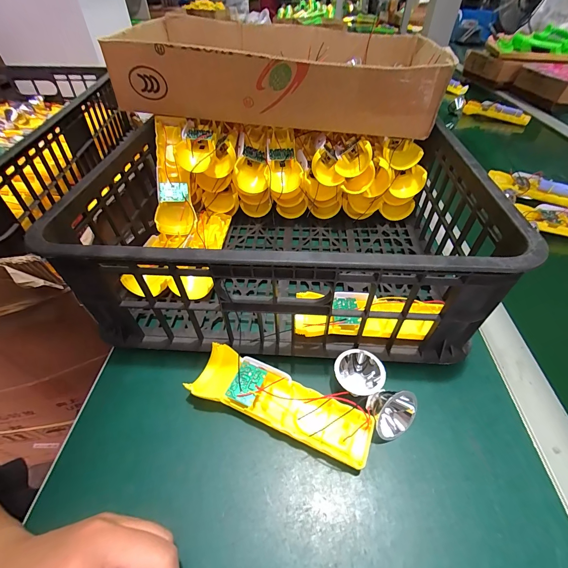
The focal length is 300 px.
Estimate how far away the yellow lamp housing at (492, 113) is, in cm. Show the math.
Edge pixels: (464, 105), (531, 118)
True size ≈ 18.4 cm
Size in pixels = √((531 - 464)² + (118 - 105)²) = 68 px
Distance from the camera = focal length × true size / size in pixels = 300 × 18.4 / 68 = 81.2 cm
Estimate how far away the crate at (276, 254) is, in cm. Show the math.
Edge pixels: (26, 240), (546, 240)
True size ≈ 59.9 cm
Size in pixels = 546 - 26 = 520 px
Distance from the camera = focal length × true size / size in pixels = 300 × 59.9 / 520 = 34.6 cm
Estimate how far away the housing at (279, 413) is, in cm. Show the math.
Edge pixels: (204, 367), (370, 443)
True size ≈ 16.4 cm
Size in pixels = √((370 - 204)² + (443 - 367)²) = 183 px
Distance from the camera = focal length × true size / size in pixels = 300 × 16.4 / 183 = 26.9 cm
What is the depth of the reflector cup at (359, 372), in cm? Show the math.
Edge pixels: (334, 372), (386, 372)
True size ≈ 4.8 cm
Size in pixels = 386 - 334 = 52 px
Distance from the camera = focal length × true size / size in pixels = 300 × 4.8 / 52 = 27.7 cm
